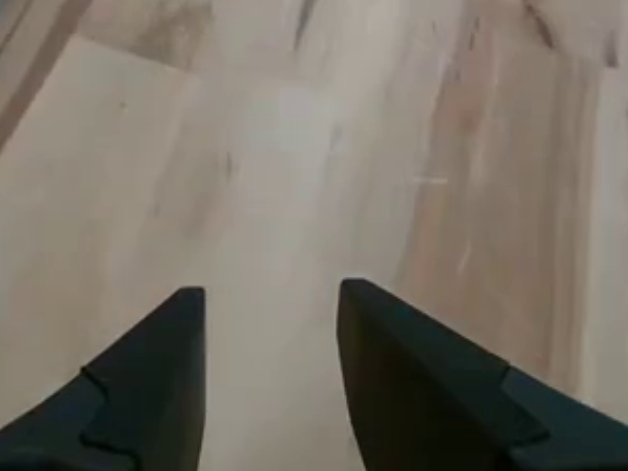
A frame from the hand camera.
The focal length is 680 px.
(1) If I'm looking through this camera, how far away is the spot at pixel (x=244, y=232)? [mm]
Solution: Estimated at 195 millimetres.
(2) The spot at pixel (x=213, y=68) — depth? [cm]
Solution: Roughly 21.8 centimetres from the viewpoint.
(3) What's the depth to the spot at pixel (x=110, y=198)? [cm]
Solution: The depth is 19.1 centimetres.
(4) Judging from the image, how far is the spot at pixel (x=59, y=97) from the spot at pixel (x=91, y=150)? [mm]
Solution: Roughly 22 millimetres.
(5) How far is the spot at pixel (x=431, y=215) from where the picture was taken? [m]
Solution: The depth is 0.210 metres.
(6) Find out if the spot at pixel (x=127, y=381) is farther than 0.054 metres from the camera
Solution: Yes.
